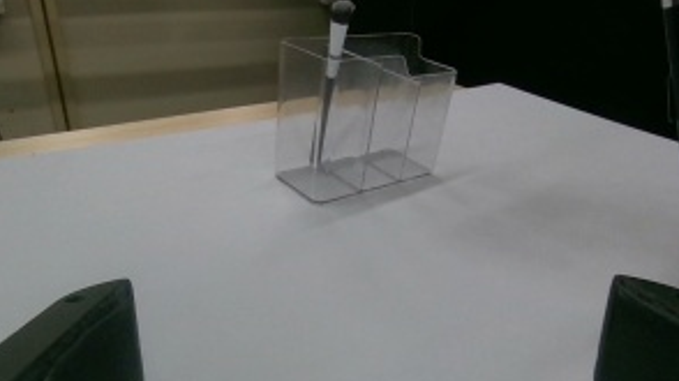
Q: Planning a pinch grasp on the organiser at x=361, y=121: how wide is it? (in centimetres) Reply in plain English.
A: The width of the organiser at x=361, y=121 is 13.0cm.
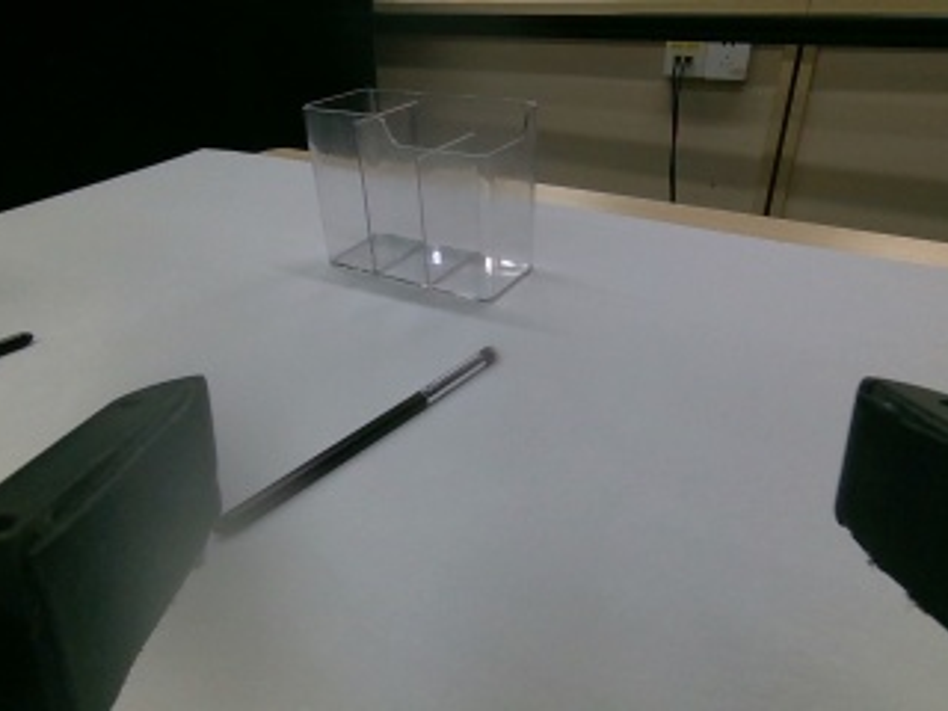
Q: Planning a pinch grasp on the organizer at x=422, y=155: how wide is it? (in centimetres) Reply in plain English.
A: The width of the organizer at x=422, y=155 is 13.1cm.
